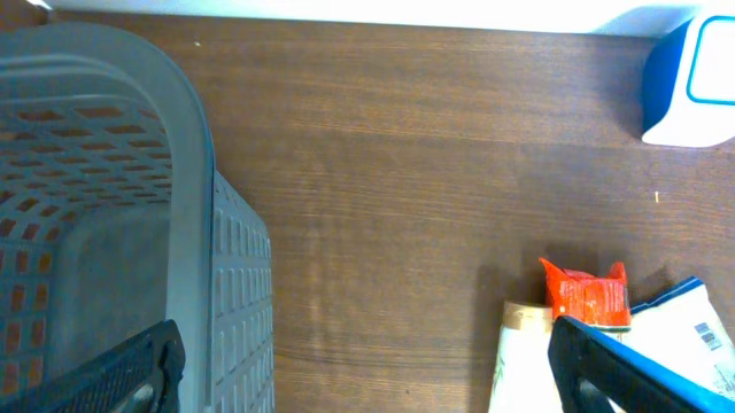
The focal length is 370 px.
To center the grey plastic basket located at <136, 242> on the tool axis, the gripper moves 27.1 centimeters left and 15.4 centimeters down.
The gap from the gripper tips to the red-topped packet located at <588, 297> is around 36.5 centimeters.
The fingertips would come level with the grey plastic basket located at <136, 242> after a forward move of 29.7 centimeters.
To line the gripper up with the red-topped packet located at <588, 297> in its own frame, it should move 22.4 centimeters right and 17.7 centimeters down.
